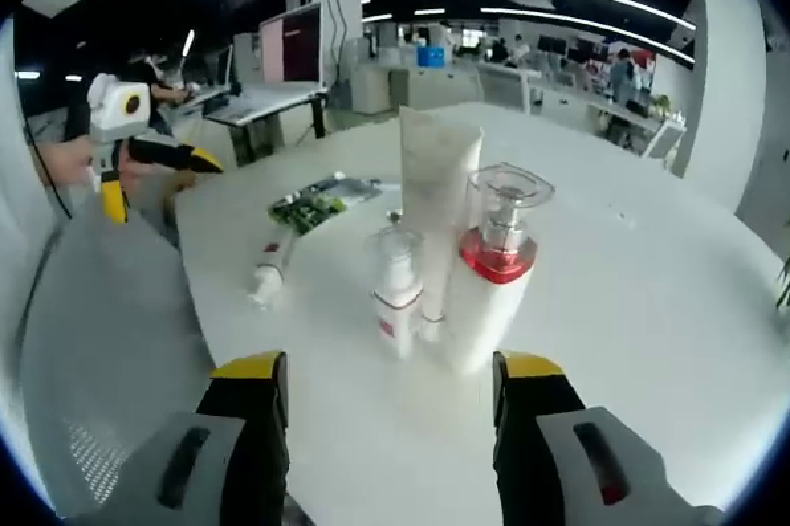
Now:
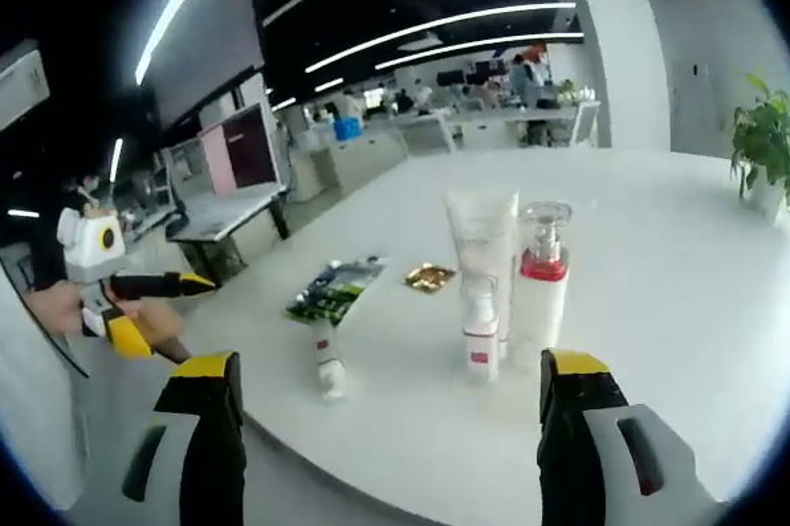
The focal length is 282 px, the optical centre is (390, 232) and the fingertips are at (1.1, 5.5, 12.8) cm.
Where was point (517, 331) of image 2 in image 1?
[447, 318]
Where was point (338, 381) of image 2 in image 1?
[264, 288]
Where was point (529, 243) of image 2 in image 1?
[478, 217]
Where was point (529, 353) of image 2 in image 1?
[455, 350]
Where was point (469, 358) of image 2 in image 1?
[379, 324]
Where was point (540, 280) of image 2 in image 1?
[480, 273]
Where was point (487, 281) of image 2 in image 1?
[405, 239]
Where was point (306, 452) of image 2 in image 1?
[208, 342]
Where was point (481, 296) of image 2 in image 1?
[395, 256]
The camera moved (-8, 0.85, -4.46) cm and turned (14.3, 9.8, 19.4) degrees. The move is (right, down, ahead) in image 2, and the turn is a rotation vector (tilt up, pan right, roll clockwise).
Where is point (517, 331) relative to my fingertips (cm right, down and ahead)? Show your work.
In image 1: (447, 318)
Lens distortion: too large to triangulate
Depth by eye ≈ 22.5 cm
Right of the camera ≈ 11.5 cm
Down from the camera ≈ 9.1 cm
Offset = (right, down, depth) − fingertips = (11.5, 9.1, 22.5) − (1.1, 5.5, 12.8) = (10.4, 3.6, 9.7) cm
Is that point where the fingertips would close? no
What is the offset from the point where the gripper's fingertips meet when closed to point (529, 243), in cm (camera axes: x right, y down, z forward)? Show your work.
In image 1: (478, 217)
Lens distortion: too large to triangulate
Depth by eye ≈ 19.3 cm
Right of the camera ≈ 10.4 cm
Down from the camera ≈ 0.8 cm
Offset = (right, down, depth) − fingertips = (10.4, 0.8, 19.3) − (1.1, 5.5, 12.8) = (9.3, -4.7, 6.5) cm
Is that point where the fingertips would close? no
